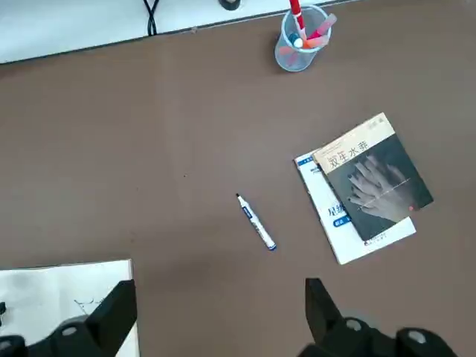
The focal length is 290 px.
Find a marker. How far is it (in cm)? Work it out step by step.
Location: (253, 219)
Edges: (236, 193), (273, 249)
Apparent span = sqrt((273 - 236)**2 + (249 - 193)**2) = 67 px
Real span ~ 13.8 cm
Distance = focal length * real span / apparent span = 290 * 13.8 / 67 = 59.7 cm
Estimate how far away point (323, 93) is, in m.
0.611
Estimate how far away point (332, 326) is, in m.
0.101
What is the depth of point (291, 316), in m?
0.596
